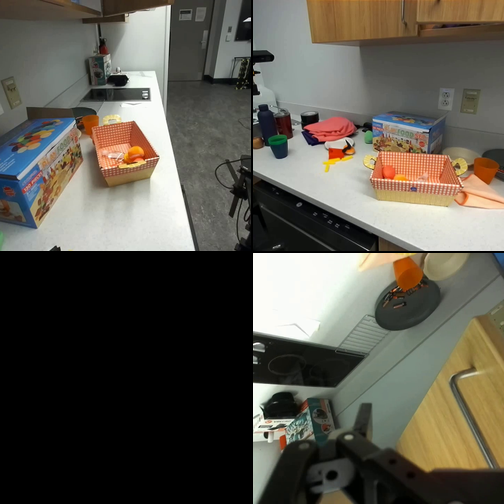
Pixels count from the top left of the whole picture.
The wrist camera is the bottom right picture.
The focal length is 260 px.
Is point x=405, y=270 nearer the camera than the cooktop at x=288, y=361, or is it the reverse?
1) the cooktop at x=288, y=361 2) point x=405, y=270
2) point x=405, y=270
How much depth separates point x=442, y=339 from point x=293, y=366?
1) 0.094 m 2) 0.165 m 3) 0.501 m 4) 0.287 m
2) 0.165 m
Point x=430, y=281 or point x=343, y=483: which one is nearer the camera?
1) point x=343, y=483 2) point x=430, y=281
1) point x=343, y=483
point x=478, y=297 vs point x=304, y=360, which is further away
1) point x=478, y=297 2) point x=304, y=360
2) point x=304, y=360
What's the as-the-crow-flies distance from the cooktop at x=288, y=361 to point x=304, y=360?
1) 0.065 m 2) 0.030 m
1) 0.065 m
